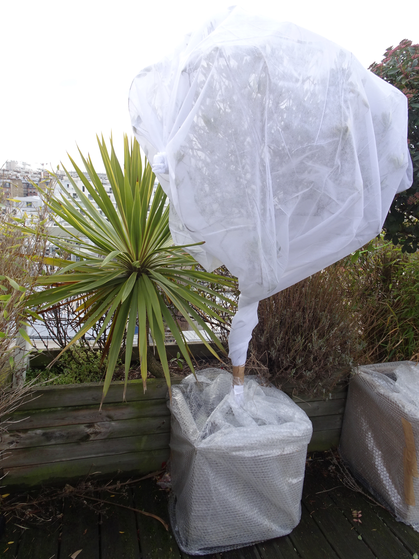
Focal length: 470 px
### Would you mind estimating how wide the plastic wrapped planter at (234, 463) is (feet)? Return JSON.
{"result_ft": 1.4}

### If I drew a straight line from the yucca plant at (128, 265) to the twig at (129, 508), how long would it be (feet)? Return JSON.
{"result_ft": 2.8}

### What's the camera depth reading for the twig at (129, 508) (feet)? Return JSON.
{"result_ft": 5.4}

### Depth estimate for the yucca plant at (128, 265), please. I need it in feet. Return JSON.
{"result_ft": 5.7}

